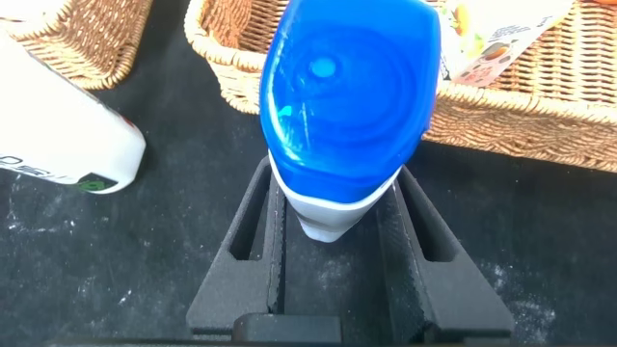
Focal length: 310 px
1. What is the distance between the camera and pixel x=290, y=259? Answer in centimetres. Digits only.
20.6
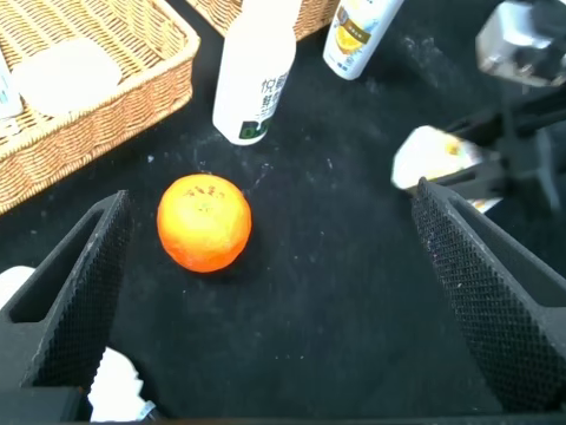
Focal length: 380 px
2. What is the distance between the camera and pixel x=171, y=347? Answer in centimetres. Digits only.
28.1
